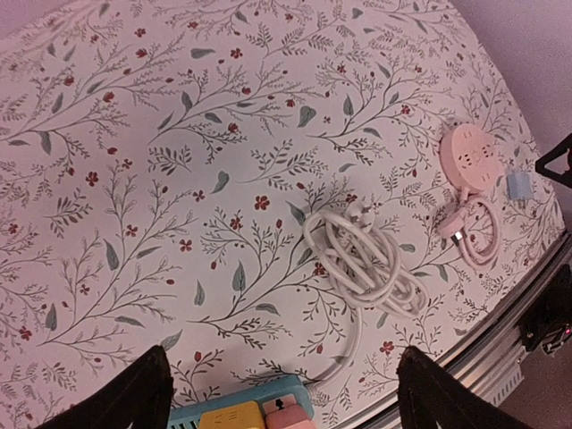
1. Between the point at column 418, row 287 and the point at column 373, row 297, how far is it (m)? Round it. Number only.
0.07
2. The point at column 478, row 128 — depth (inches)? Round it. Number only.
15
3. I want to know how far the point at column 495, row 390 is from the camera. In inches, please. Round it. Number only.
14
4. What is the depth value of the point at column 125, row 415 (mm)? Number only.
61
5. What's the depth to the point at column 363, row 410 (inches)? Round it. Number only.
12
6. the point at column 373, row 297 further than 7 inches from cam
Yes
